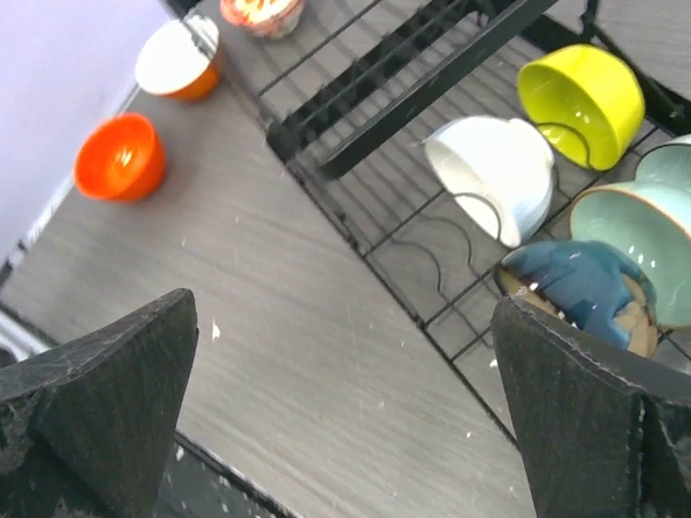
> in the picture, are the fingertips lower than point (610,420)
no
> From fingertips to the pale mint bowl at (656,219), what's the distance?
11.1 in
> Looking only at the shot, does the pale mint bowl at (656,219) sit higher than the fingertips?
yes
